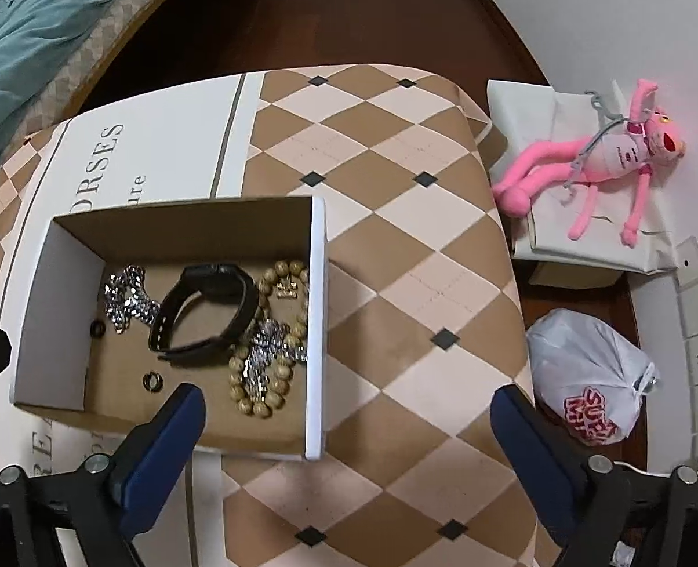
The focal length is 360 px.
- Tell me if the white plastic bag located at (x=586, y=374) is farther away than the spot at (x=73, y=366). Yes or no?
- yes
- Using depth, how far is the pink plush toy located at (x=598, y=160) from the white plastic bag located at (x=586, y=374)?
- 38.7 cm
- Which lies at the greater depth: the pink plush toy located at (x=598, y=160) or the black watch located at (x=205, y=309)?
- the pink plush toy
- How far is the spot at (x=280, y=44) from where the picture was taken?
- 100.0 cm
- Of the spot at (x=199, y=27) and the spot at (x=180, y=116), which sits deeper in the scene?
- the spot at (x=199, y=27)
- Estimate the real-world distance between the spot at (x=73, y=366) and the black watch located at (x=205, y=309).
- 10.6 cm
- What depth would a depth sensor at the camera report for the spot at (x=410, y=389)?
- 20.1 cm
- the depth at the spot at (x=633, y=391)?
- 42.9 cm
